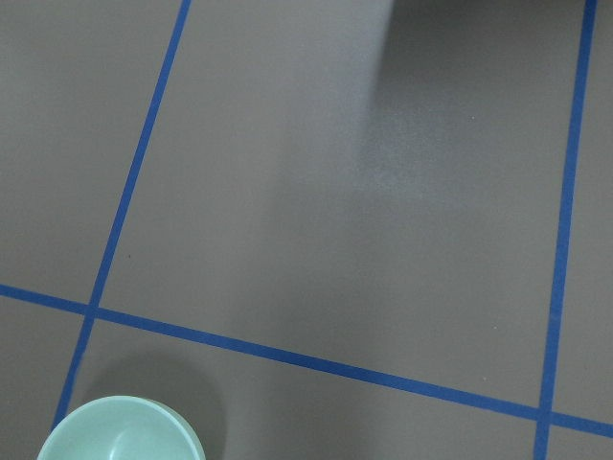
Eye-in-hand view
What's the distance to the spot at pixel 465,444 from the camera position? (Unit: centimetres)
35.8 cm
How much distance separates the camera from the spot at pixel 336,173? (Unit: centimetres)
41.5 cm
Depth reading at the spot at pixel 340,263? (Unit: centimetres)
39.8 cm
How far from the camera would you say the spot at pixel 137,47 is? (Unit: centimetres)
46.4 cm
